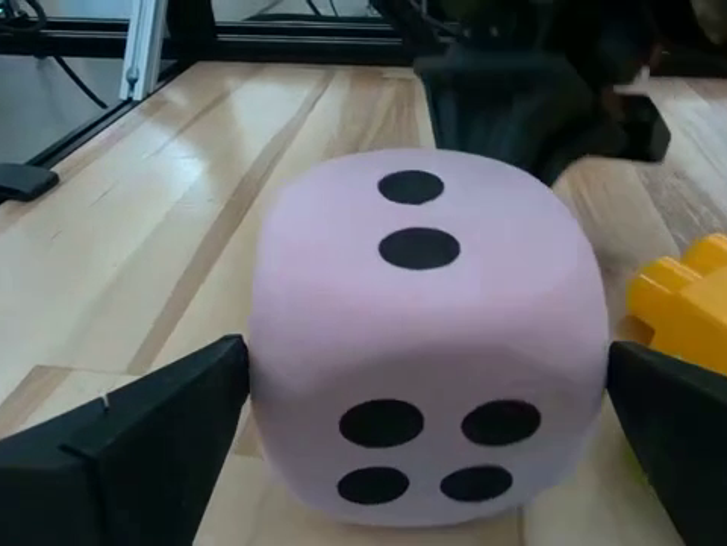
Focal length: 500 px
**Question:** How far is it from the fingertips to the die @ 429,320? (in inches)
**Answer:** 0.8 inches

